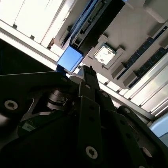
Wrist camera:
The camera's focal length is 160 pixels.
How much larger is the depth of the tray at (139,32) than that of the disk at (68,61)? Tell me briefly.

The tray at (139,32) is 14 cm farther back.

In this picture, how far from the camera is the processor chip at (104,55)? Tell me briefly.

Roughly 33 cm from the viewpoint.

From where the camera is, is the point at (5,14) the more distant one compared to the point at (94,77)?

Yes.

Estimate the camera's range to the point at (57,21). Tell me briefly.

I'd say 31 cm.

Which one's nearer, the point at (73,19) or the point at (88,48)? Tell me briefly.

Pretty sure it's the point at (88,48).

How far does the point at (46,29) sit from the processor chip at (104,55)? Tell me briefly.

~13 cm

